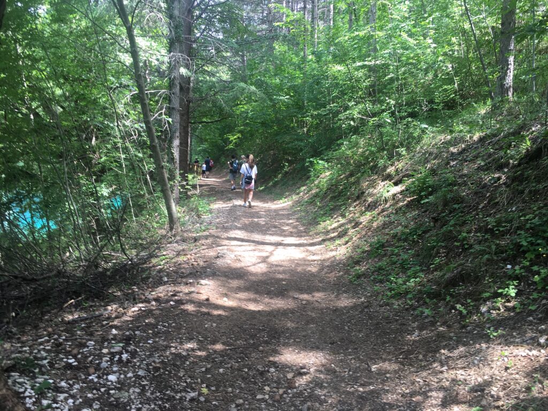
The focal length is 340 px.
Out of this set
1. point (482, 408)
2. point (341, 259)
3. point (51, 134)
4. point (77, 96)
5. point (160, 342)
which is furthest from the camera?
point (341, 259)

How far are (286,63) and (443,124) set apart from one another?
1449cm

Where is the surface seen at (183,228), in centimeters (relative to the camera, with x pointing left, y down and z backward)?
(215, 54, -820)

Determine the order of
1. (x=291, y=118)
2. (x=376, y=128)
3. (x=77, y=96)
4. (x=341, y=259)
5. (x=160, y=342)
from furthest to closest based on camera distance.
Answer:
1. (x=291, y=118)
2. (x=376, y=128)
3. (x=341, y=259)
4. (x=77, y=96)
5. (x=160, y=342)

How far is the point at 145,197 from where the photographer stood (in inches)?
277

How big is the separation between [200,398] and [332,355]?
162 centimetres

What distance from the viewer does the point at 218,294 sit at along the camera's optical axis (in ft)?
18.1

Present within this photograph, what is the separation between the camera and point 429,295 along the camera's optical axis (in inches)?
184

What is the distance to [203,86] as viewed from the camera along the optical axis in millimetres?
13656

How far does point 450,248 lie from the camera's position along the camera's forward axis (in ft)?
16.9

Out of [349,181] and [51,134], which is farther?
[349,181]

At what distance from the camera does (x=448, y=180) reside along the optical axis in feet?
21.5

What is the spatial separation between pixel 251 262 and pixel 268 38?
9.93 metres

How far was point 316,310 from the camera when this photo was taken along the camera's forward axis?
17.5ft

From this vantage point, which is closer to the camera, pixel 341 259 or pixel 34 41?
pixel 34 41

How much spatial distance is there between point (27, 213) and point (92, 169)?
1944 mm

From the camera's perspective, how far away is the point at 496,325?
3582 millimetres

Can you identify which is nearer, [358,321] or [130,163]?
[358,321]

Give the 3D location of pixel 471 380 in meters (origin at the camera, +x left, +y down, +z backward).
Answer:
(-1.76, 1.56, -3.06)

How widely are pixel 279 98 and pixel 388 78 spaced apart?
761cm

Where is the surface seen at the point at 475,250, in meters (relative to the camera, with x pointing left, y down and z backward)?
(-2.73, 0.60, -4.65)

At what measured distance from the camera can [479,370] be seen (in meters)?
3.12

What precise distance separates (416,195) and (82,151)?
6526mm
